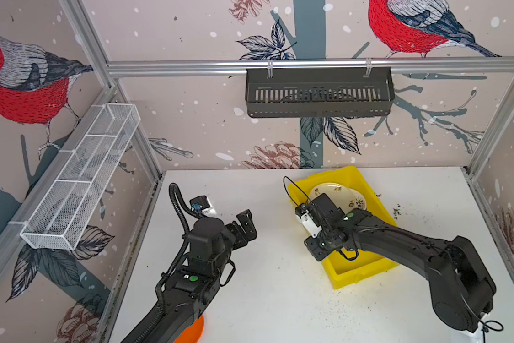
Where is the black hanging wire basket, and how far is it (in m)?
(273, 93), 0.969 m
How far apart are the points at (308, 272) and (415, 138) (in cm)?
62.8
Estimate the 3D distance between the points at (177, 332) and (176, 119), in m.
0.778
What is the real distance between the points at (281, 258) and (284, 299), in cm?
13.2
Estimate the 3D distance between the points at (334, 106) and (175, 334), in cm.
82.2
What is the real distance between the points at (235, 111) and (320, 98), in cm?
28.6
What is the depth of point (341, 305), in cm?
91.2
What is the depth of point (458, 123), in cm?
114.7
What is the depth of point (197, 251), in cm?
62.1
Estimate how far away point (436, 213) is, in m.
1.130
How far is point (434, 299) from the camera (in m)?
0.553
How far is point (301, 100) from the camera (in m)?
1.092
